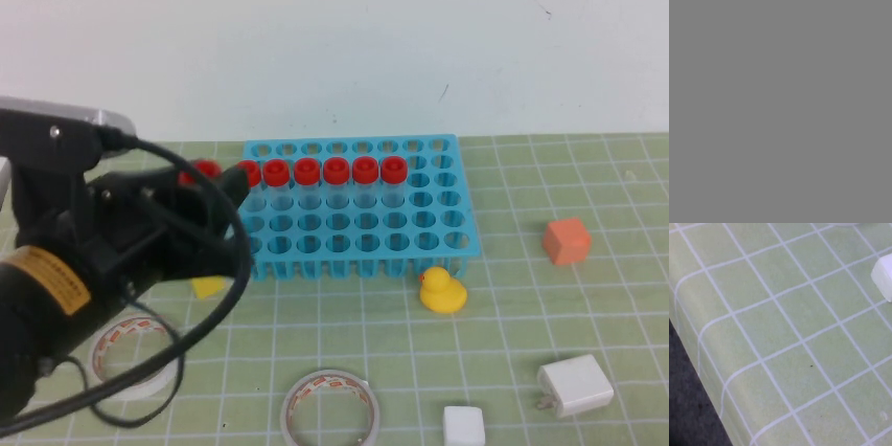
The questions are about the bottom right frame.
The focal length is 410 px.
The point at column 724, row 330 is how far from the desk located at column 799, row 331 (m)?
Somewhere around 0.064 m.
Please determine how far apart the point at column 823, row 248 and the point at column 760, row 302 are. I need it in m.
About 0.092 m.
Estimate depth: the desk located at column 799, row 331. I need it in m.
Depth: 0.353 m.
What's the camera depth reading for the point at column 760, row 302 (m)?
The depth is 0.360 m.
